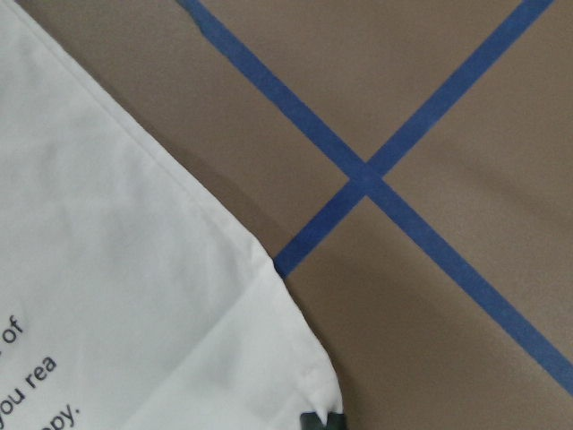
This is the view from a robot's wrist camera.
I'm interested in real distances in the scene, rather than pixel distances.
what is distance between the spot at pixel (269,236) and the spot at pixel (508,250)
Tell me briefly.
Roughly 106 millimetres in a straight line.
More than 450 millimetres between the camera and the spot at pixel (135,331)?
No
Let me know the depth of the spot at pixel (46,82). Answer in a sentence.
It's roughly 192 millimetres from the lens.
